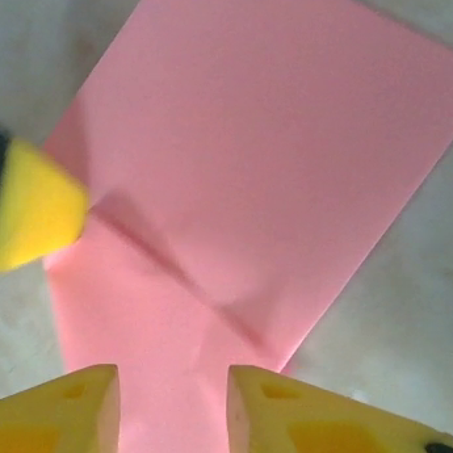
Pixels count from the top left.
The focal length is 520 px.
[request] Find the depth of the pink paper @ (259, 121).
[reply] 16.1 cm
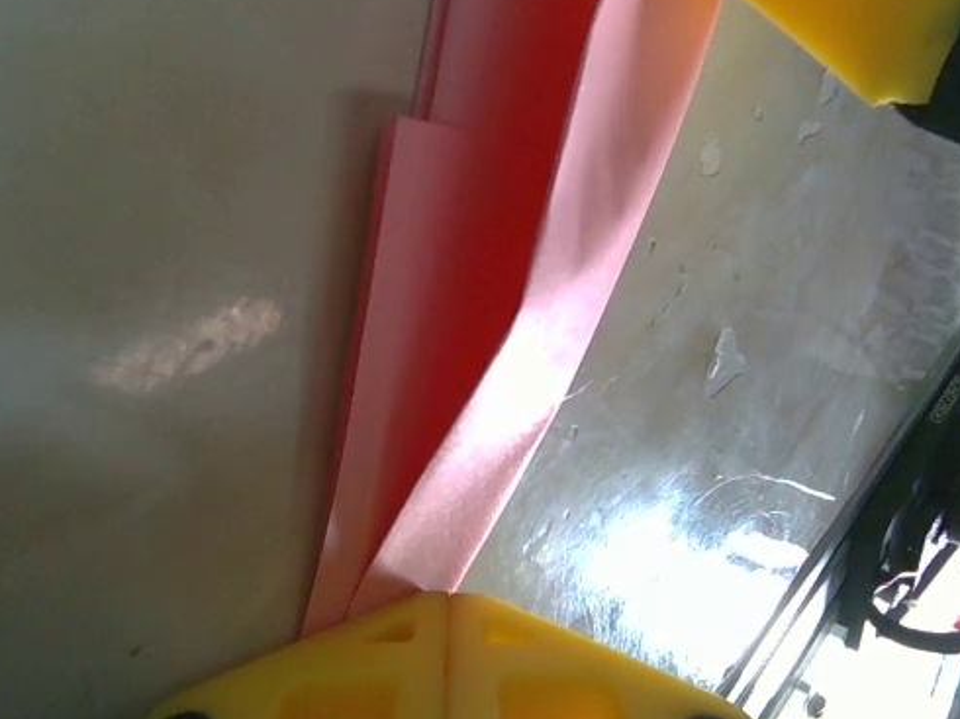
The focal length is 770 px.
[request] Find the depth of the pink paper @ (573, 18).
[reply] 7.7 cm
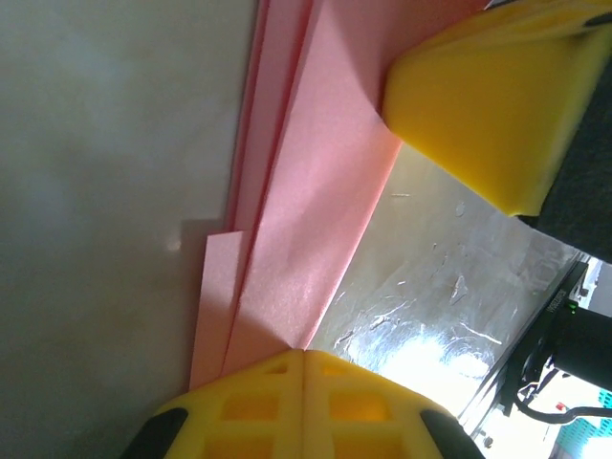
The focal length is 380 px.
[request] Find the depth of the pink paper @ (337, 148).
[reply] 8.0 cm
